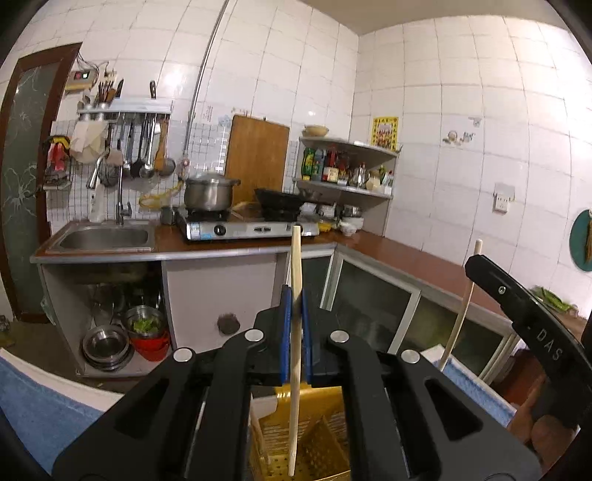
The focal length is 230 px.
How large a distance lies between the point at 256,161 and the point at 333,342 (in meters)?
1.508

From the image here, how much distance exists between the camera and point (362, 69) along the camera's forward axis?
1.680 metres

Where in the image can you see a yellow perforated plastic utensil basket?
[326, 444]

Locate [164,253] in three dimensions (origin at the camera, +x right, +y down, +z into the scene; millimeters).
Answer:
(-492, 66, 756)

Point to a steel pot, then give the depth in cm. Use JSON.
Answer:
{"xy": [209, 192], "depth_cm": 98.1}

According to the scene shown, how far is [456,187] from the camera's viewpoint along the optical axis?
1182mm

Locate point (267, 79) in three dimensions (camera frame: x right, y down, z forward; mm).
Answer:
(-197, -1102, 1331)

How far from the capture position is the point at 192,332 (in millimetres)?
972

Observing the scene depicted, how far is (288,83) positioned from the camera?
1.427 m

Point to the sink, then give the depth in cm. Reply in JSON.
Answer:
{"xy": [106, 237], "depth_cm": 76.7}

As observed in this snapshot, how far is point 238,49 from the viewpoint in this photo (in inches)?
44.41

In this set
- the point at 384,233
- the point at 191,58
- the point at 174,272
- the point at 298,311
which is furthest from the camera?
the point at 384,233

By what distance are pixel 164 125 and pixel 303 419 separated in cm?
139.5

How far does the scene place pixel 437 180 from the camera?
1.285m

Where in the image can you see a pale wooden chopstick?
[295, 333]

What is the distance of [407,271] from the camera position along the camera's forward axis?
960 mm

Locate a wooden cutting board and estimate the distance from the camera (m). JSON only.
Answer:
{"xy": [257, 159], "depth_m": 1.460}

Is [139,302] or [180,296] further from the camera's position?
[139,302]

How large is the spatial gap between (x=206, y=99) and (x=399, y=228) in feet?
5.184

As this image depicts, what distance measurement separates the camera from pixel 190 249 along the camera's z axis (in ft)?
2.728

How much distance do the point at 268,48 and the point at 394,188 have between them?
1415 mm

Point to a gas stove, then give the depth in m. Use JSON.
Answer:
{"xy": [248, 228], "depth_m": 1.019}

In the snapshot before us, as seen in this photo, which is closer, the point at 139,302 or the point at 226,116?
the point at 139,302
